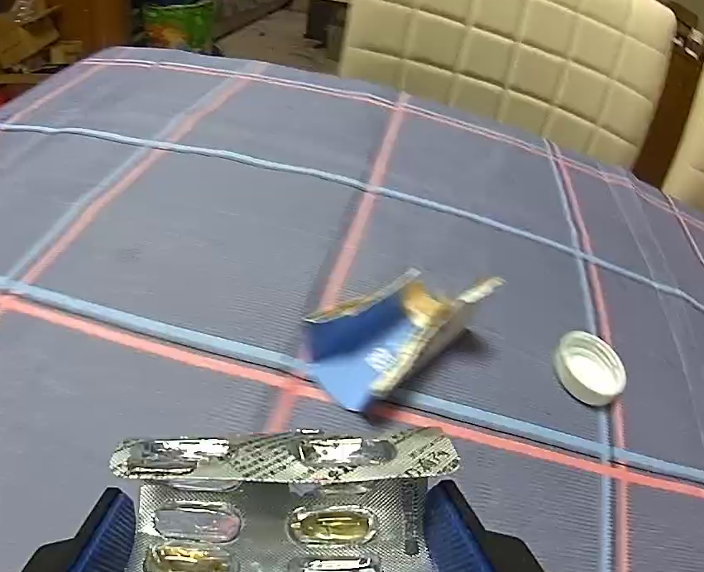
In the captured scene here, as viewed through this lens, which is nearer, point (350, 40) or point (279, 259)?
point (279, 259)

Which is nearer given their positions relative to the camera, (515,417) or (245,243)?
(515,417)

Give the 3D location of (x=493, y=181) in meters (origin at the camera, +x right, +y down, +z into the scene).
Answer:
(0.112, -0.084, 0.387)

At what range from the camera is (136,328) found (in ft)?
0.701

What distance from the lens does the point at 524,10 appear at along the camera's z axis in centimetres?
52.3

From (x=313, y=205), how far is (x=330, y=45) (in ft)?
10.417

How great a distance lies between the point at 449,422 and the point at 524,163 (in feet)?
0.985

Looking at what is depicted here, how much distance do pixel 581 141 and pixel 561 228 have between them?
310 millimetres

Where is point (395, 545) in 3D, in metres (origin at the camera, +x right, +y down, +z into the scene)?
(0.012, 0.060, 0.107)

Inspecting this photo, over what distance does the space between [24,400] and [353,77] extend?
0.538m

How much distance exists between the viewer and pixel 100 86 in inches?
16.33

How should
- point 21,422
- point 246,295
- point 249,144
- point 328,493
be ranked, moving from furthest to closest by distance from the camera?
point 249,144 > point 246,295 > point 21,422 > point 328,493

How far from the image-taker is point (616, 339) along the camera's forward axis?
0.278m

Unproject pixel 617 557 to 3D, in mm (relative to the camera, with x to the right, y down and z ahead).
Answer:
(119, 109, 174)

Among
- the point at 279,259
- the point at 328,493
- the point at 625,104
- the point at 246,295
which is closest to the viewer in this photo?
the point at 328,493

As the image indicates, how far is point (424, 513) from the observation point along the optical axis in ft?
0.361

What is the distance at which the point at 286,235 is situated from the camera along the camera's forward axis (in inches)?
11.14

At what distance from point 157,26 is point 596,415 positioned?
272.2cm

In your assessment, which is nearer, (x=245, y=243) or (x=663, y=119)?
(x=245, y=243)

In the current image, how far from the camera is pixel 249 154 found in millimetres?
344

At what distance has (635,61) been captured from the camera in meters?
0.519

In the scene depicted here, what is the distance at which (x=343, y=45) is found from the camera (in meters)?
0.580

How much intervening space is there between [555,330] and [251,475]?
217mm
